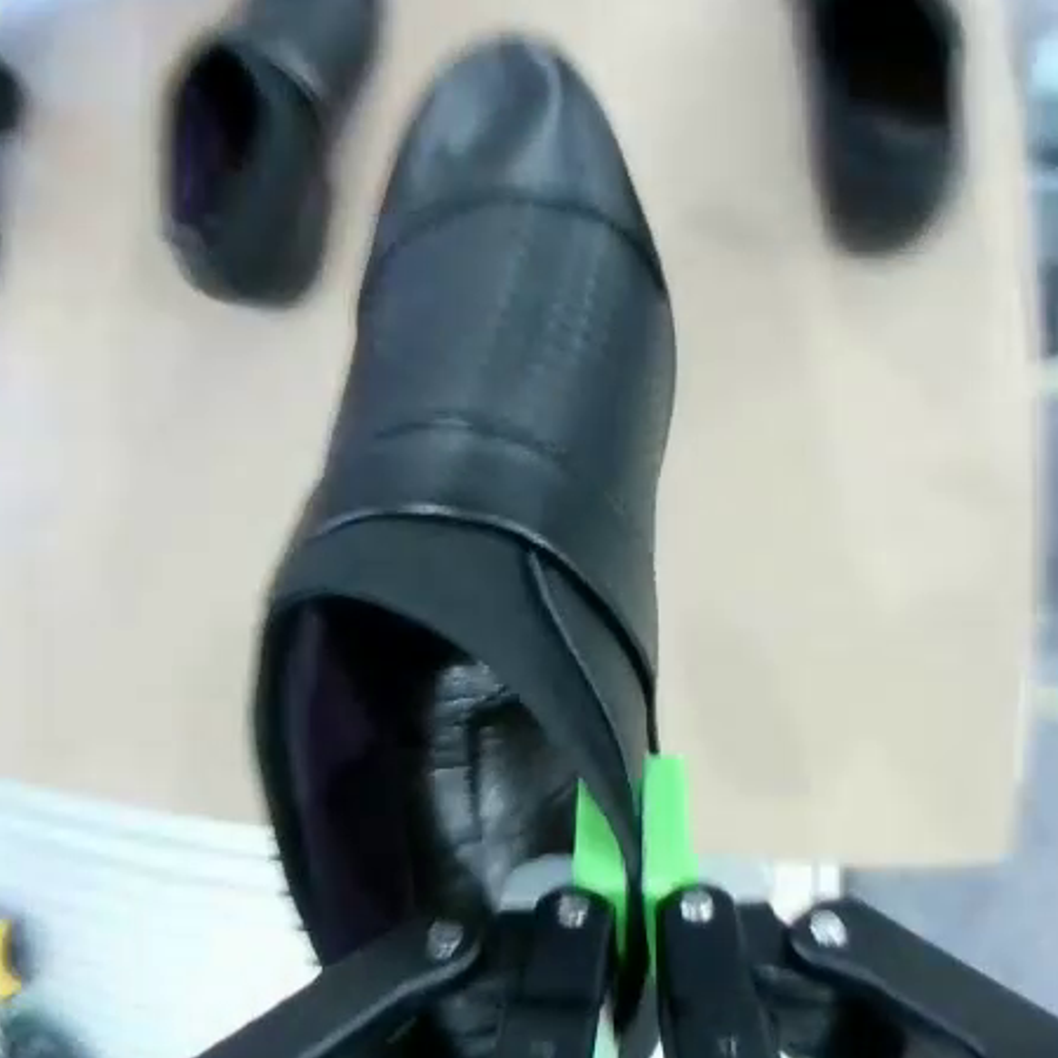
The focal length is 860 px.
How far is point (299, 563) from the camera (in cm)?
12.4
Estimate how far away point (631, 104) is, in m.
0.41
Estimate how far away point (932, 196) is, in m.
0.32
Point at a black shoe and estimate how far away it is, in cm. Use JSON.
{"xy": [459, 635], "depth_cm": 11.6}
